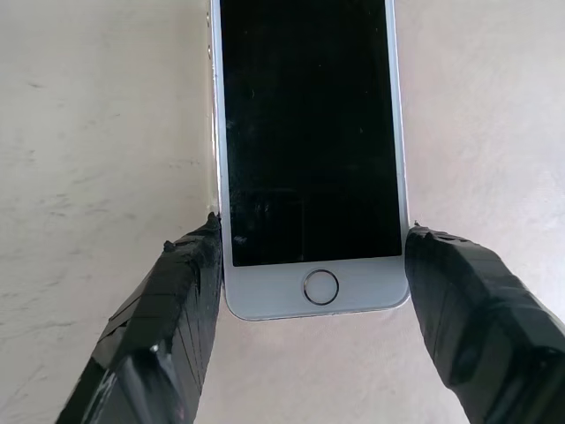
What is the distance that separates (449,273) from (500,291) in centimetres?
1.2

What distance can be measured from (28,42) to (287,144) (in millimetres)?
86

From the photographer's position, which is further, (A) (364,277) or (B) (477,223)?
(B) (477,223)

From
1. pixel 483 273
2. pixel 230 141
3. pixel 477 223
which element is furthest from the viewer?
pixel 477 223

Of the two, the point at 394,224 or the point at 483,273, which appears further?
the point at 394,224

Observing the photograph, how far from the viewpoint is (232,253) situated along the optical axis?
96 millimetres

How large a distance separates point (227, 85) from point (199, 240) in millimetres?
43

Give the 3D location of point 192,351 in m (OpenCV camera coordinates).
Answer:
(-0.016, 0.027, 0.067)

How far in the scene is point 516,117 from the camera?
13.0 cm

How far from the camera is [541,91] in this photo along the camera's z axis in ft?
0.431

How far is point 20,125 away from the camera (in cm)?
10.7

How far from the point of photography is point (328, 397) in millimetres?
118

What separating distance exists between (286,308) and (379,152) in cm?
5.1

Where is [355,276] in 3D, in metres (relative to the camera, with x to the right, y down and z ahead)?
(0.022, 0.018, 0.097)

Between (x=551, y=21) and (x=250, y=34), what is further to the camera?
(x=551, y=21)

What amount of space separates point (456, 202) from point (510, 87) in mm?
49

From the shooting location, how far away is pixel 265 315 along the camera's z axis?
3.78 inches

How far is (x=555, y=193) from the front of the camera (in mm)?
134

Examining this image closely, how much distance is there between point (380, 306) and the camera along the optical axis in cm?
9.8

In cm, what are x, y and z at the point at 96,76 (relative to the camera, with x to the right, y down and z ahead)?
(-5.8, -4.3, 11.0)

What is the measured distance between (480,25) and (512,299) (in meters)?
0.113

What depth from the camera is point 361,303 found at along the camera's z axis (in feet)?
0.319

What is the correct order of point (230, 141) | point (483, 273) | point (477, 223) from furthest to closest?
1. point (477, 223)
2. point (230, 141)
3. point (483, 273)
